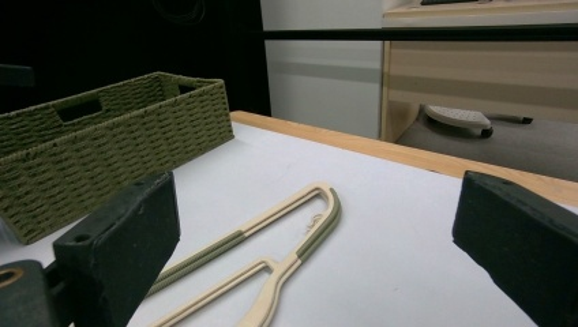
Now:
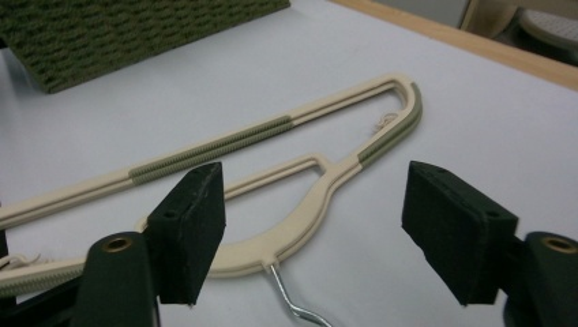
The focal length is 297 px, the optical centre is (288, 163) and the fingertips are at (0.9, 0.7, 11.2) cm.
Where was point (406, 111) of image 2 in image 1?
[329, 210]
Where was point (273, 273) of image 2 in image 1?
out of view
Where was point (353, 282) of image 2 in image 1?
out of view
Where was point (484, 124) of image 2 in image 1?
[387, 210]
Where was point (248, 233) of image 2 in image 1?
out of view
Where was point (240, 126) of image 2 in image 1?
[202, 245]
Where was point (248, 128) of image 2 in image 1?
[209, 246]
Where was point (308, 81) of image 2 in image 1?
[254, 198]
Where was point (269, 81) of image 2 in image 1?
[222, 203]
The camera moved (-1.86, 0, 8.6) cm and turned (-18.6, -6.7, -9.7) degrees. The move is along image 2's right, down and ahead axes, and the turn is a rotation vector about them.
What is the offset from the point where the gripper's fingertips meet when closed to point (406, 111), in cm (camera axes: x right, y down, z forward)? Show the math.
Match in image 1: (329, 210)
Lens distortion: small
Corrected for the turn = (329, 210) rotated by (18.6, 6.7, 9.7) degrees = (365, 122)
Shift in x = 365 − 406 = -41 px
Pixels from centre = 365 − 288 = 77 px
Depth = (focal length × move right − pixels from centre × move ahead) / shift = (297 × (-1.86) − 77 × 8.6) / (-41) = (-552.42 − 662.2) / (-41) = -1214.62 / (-41) = 29.6 cm
Right of the camera = (x − centre x) × depth / focal length = (406 − 288) × 29.6 / 297 = 11.8 cm
Down from the camera = (y − centre y) × depth / focal length = (111 − 163) × 29.6 / 297 = -5.2 cm
Offset = (right, down, depth) − fingertips = (11.8, -5.2, 29.6) − (0.9, 0.7, 11.2) = (10.9, -5.9, 18.4) cm
Between the fingers? no
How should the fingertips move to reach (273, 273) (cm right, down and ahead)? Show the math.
Match in image 1: out of view, so can't triangulate
Depth by eye ≈ 19.4 cm
Right of the camera = (x − centre x) × depth / focal length = (273 − 288) × 19.4 / 297 = -1.0 cm
Down from the camera = (y − centre y) × depth / focal length = (273 − 163) × 19.4 / 297 = 7.2 cm
Offset = (right, down, depth) − fingertips = (-1.0, 7.2, 19.4) − (0.9, 0.7, 11.2) = (-1.9, 6.5, 8.2) cm
Between the fingers? no
